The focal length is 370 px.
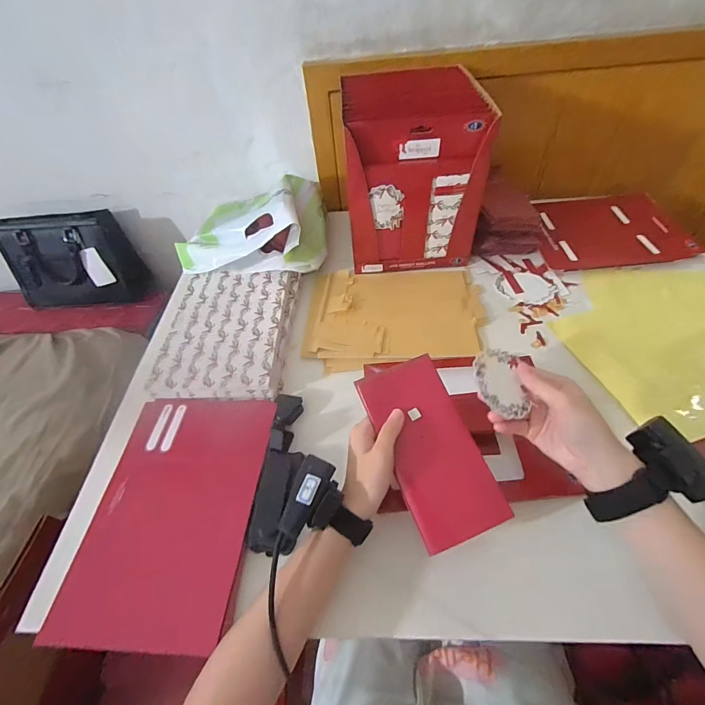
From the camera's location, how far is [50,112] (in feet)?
2.37

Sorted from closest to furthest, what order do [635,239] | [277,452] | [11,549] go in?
[277,452] < [11,549] < [635,239]

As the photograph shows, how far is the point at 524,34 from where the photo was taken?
608mm

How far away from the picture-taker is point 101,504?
1.379ft

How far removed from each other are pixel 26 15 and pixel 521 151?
3.004ft

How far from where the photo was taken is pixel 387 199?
0.55 metres

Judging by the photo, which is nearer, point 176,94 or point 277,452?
point 277,452

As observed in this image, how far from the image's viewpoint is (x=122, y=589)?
1.359 feet

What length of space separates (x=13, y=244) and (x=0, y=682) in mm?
787

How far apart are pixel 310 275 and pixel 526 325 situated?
0.37m

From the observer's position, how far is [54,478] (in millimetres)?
574

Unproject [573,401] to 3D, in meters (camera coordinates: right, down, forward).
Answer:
(0.200, 0.044, 0.332)

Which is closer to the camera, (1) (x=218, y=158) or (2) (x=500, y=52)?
(2) (x=500, y=52)

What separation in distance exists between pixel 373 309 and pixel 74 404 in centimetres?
57.6

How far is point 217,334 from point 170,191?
493 mm

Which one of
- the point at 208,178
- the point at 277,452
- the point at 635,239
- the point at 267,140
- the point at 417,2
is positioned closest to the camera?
the point at 277,452

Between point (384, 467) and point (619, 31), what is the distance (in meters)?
0.80

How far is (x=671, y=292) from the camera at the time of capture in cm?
58.1

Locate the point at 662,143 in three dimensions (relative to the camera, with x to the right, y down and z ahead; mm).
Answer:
(619, -418, 735)

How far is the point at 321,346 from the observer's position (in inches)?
21.71

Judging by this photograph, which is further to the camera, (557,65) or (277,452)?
(557,65)

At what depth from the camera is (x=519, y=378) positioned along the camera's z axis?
0.36 m

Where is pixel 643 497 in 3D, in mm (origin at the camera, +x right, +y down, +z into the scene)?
(249, 124, 314)
